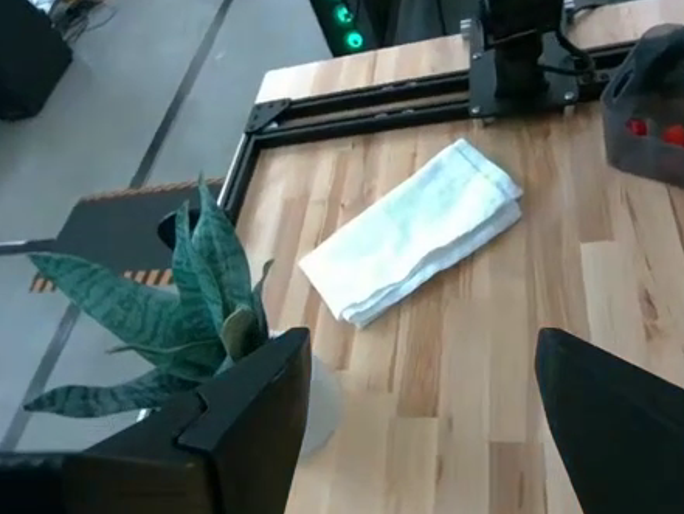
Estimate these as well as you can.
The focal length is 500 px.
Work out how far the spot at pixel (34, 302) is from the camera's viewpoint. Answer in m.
2.230
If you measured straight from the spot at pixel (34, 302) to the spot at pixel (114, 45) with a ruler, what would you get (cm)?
213.7
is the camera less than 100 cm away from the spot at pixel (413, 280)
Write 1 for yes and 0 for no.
1
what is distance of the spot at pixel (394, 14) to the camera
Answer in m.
2.180
